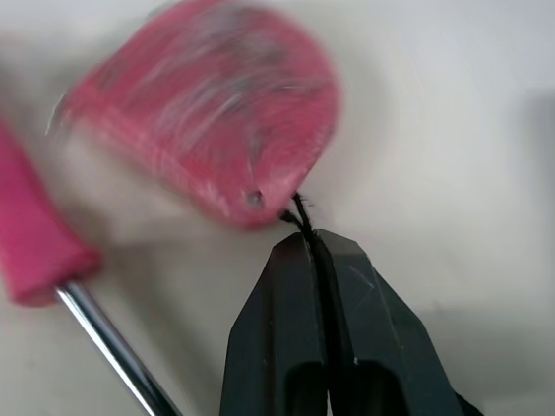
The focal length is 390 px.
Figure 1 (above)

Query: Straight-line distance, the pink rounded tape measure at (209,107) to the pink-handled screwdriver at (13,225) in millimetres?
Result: About 52 mm
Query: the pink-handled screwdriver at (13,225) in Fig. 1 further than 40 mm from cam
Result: Yep
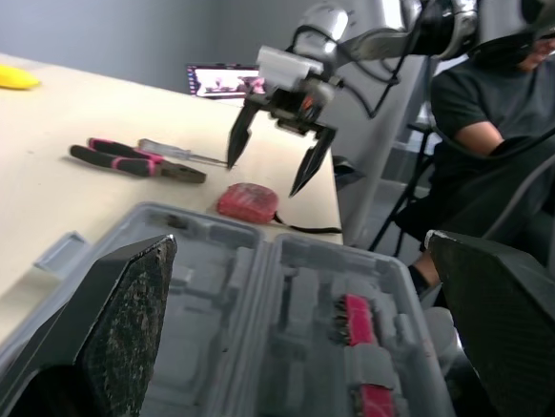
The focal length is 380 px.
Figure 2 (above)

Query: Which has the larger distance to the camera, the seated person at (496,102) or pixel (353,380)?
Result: The seated person at (496,102)
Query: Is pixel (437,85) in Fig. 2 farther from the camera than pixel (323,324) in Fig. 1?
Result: Yep
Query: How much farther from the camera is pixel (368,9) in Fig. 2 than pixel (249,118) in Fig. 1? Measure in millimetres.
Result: 276 mm
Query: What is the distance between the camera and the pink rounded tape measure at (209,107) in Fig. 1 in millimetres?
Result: About 90 mm
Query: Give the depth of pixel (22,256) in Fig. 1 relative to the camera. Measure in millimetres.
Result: About 84 mm
